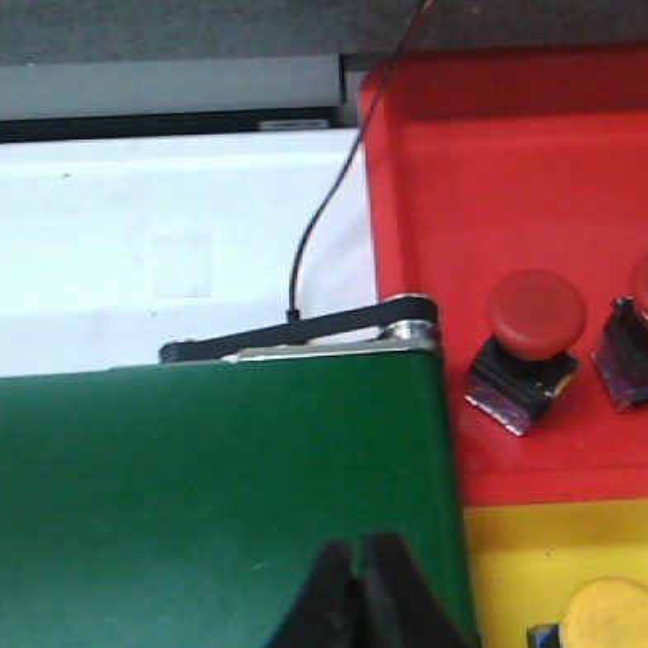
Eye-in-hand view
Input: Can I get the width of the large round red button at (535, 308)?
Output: The large round red button at (535, 308) is roughly 3.6 cm across.
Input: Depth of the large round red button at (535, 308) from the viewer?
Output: The large round red button at (535, 308) is at a depth of 31.0 cm.
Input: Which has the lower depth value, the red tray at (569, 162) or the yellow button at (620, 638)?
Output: Between the red tray at (569, 162) and the yellow button at (620, 638), the one more in the foreground is the yellow button.
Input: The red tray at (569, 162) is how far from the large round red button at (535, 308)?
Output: The Euclidean distance from the large round red button at (535, 308) to the red tray at (569, 162) measures 17.1 cm.
